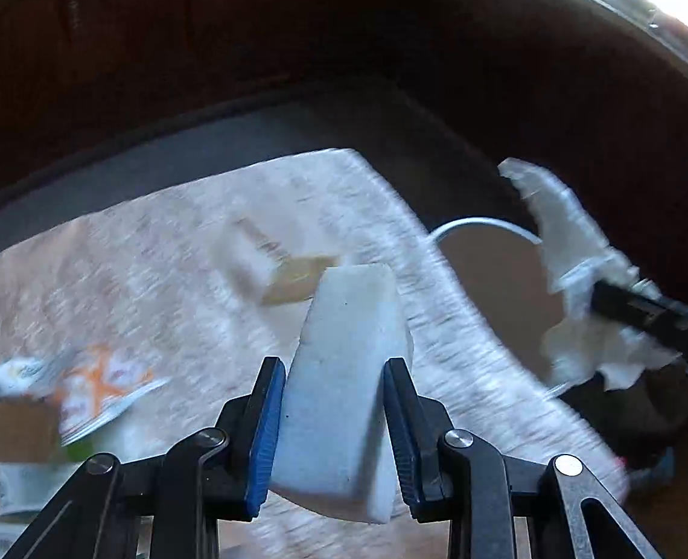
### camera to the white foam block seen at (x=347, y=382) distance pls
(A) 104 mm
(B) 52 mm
A

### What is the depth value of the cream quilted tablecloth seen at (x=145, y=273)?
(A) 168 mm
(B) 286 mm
B

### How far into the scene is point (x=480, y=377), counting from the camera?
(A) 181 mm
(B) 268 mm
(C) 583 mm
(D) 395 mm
B

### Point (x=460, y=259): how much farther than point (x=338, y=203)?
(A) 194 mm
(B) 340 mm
A

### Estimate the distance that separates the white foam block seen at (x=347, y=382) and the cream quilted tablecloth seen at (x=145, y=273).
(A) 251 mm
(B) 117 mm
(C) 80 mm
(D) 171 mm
A

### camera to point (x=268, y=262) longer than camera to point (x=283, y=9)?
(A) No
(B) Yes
A

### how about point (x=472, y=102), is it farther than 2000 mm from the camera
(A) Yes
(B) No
B

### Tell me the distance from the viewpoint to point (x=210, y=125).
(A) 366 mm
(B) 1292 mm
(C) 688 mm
B

